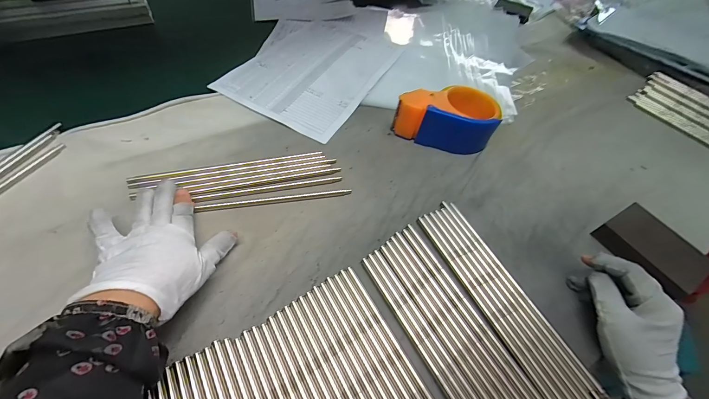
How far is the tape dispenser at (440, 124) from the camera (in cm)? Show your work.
Edge pixels: (398, 97), (499, 124)
Physical span ~ 14.7 cm
Apparent span = sqrt((499 - 398)**2 + (124 - 97)**2) = 105 px
Focal length ~ 300 px
Distance from the camera = focal length * physical span / apparent span = 300 * 14.7 / 105 = 42.0 cm
